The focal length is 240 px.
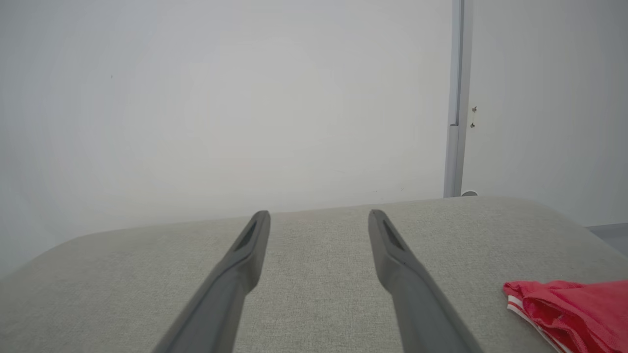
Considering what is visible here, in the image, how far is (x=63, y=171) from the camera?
710 mm

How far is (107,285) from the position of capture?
359mm

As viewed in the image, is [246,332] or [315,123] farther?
[315,123]

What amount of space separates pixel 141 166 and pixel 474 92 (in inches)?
34.11

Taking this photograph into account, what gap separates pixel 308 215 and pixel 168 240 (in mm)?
270

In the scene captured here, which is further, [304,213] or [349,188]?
[349,188]

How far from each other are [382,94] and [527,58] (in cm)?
30.2

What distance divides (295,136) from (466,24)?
0.43 meters

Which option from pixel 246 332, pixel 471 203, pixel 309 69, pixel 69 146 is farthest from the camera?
pixel 69 146

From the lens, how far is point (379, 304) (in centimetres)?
25.8

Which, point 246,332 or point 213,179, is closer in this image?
point 246,332

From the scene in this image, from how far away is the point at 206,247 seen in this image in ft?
1.33

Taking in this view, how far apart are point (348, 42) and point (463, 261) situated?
45.9 centimetres

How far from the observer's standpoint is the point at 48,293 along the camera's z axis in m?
0.37

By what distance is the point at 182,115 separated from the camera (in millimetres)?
607

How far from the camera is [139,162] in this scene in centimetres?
67.1

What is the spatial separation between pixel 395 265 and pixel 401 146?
1.827 feet

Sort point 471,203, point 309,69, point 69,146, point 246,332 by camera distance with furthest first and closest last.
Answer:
point 69,146 → point 309,69 → point 471,203 → point 246,332

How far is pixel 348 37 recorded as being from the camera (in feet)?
1.68

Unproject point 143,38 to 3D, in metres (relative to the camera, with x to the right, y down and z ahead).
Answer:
(-0.388, -0.308, 0.538)

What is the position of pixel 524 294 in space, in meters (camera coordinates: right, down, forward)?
(0.200, 0.114, 0.224)

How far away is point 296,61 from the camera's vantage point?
1.768 ft

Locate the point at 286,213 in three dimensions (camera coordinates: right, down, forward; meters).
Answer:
(-0.055, 0.076, 0.485)
